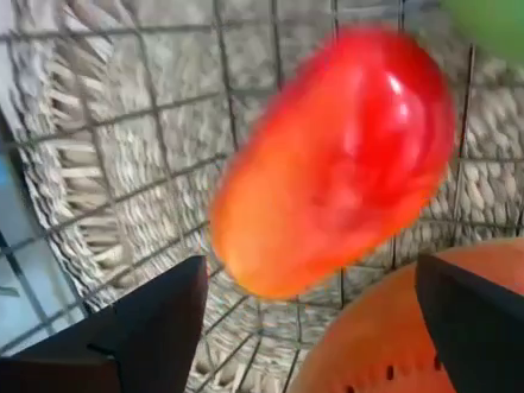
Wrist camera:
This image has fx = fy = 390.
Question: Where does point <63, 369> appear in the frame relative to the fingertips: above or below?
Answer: below

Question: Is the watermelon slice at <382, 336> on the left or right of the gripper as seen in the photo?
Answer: right

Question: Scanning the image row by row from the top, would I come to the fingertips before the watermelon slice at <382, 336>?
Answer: yes

